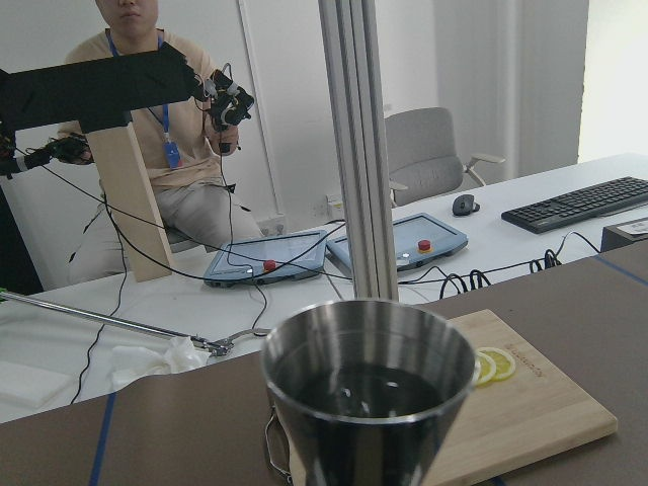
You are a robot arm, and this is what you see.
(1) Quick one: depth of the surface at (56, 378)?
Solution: About 87.2 centimeters from the camera.
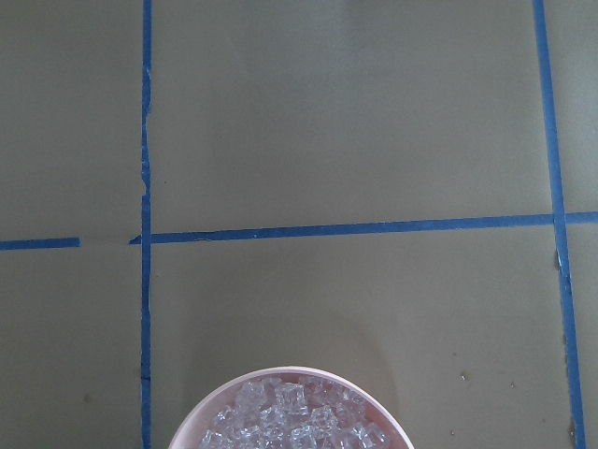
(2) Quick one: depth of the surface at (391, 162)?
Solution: About 42.7 centimeters from the camera.
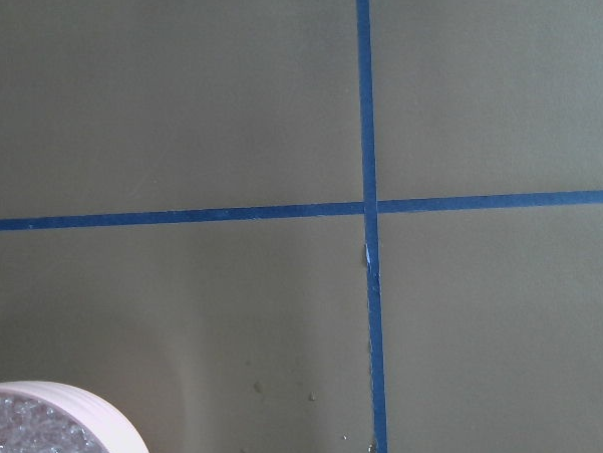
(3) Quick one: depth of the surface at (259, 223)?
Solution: About 38.0 centimeters from the camera.
